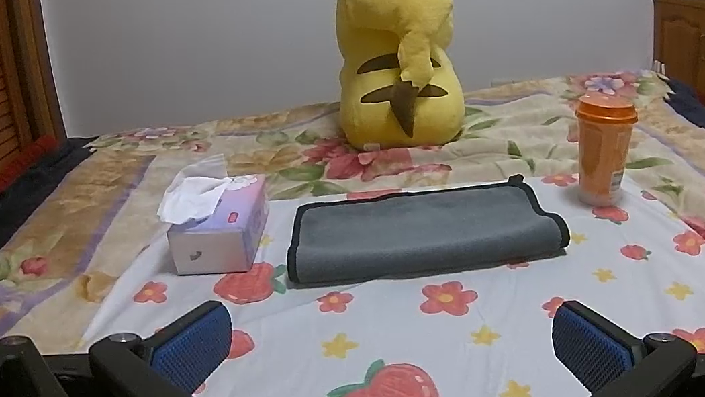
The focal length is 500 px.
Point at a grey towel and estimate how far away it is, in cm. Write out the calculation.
Pixel: (425, 233)
Edge pixels: (288, 250), (558, 215)
Size in pixels = √((558 − 288)² + (250 − 215)²) = 272 px
Real size ≈ 29.5 cm
Distance = focal length × real size ÷ size in pixels = 500 × 29.5 ÷ 272 = 54.2 cm
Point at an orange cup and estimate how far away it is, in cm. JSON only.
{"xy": [604, 152], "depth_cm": 58.8}
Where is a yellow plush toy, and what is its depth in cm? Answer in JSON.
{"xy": [398, 62], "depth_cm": 86.3}
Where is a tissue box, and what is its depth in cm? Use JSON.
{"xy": [217, 226], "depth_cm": 50.7}
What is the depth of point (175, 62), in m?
1.751
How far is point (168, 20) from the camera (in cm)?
168.0
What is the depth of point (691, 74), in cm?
169.4
